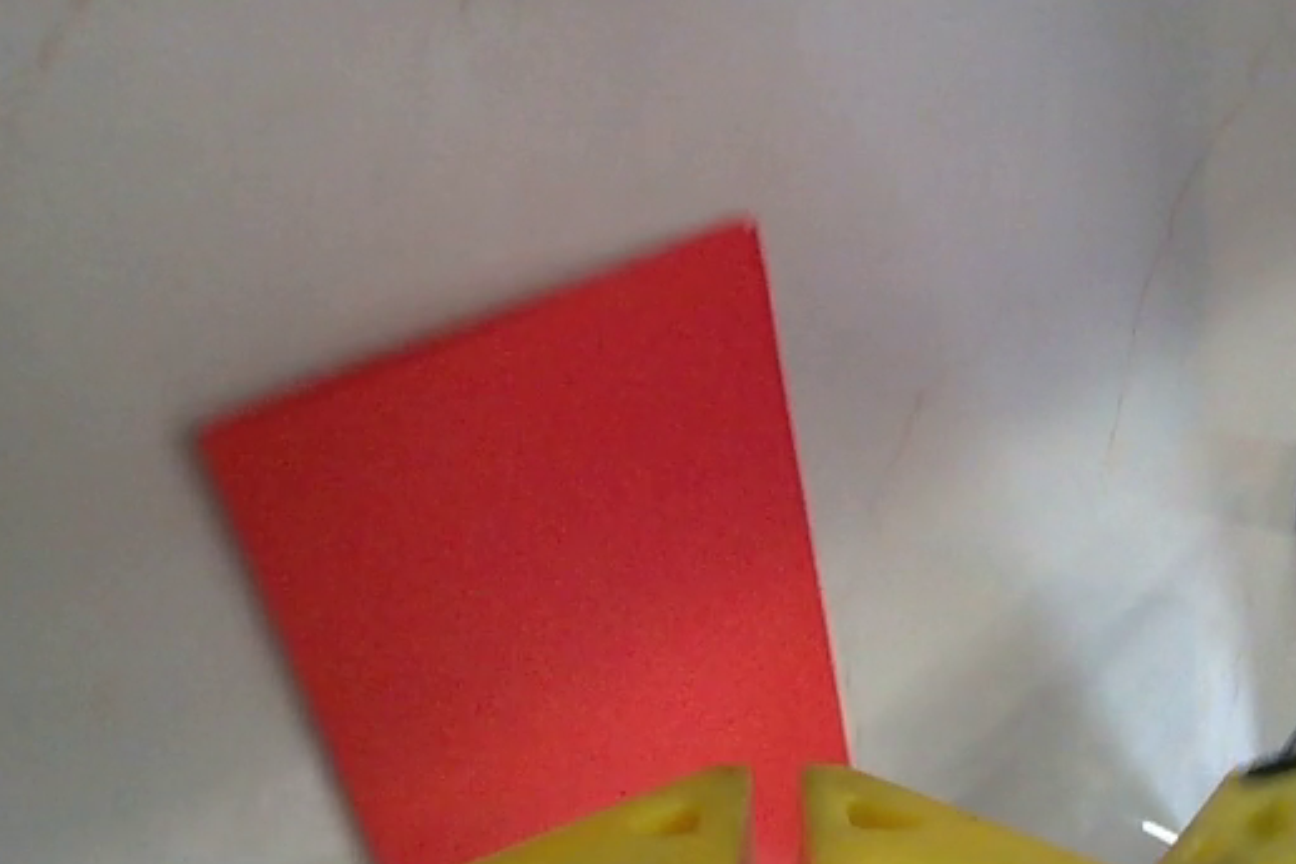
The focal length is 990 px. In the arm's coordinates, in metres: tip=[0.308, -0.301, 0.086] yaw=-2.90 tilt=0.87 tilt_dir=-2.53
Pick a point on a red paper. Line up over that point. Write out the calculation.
Red paper: pixel (533, 578)
Going straight down, the gripper lands at: (419, 649)
Offset right in the picture ≈ 0.019 m
Offset up in the picture ≈ 0.006 m
Picture right, in the arm's axes = (cos(yaw), sin(yaw)) = (cos(-2.90), sin(-2.90)) = (-0.971, -0.239)
Picture up, in the arm's axes = (-sin(yaw), cos(yaw)) = (0.239, -0.971)
Move = offset right · picture right + offset up · picture up = 0.019 · (-0.971, -0.239) + 0.006 · (0.239, -0.971) = (-0.017, -0.010) m
New position = tip + move = (0.308, -0.301) + (-0.017, -0.010) = (0.291, -0.311) m
Length of the move = √((-0.017)² + (-0.010)²) = 0.01972 m
Lined up before moving (within 0.02 m)? 0.01972 < 0.02, so yes
